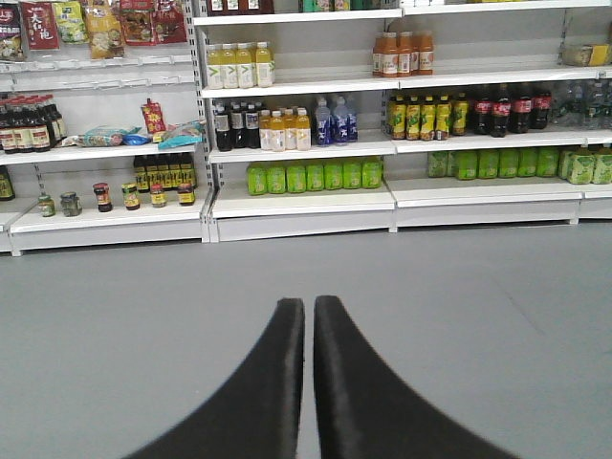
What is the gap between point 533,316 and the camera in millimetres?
1663

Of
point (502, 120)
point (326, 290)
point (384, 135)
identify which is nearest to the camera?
point (326, 290)

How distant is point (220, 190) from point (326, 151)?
64.7 centimetres

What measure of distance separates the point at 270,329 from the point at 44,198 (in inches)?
99.56

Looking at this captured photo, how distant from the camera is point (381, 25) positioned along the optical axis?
231.3cm

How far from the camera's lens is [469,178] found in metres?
2.436

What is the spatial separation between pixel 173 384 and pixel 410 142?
150.0 centimetres

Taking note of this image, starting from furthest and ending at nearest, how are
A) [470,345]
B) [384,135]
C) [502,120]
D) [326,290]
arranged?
[384,135] → [502,120] → [326,290] → [470,345]

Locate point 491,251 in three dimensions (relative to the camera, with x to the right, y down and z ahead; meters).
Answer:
(0.826, 0.166, 2.090)

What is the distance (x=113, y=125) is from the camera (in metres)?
2.448

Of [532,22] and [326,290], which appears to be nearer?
[326,290]

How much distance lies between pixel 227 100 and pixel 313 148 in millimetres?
480

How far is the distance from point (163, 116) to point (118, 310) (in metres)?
1.073

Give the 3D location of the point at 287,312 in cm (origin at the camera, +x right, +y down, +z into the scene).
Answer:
(-0.4, 2.3, 10.9)

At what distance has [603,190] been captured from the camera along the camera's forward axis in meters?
2.268

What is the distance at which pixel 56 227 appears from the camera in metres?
2.200

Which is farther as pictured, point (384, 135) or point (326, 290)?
point (384, 135)

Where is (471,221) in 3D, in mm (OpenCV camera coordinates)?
(811, 34, 2295)

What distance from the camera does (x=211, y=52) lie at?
2.047 metres

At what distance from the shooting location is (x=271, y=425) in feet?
0.215

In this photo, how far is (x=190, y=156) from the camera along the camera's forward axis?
7.976 feet

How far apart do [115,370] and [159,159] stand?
3.896 feet
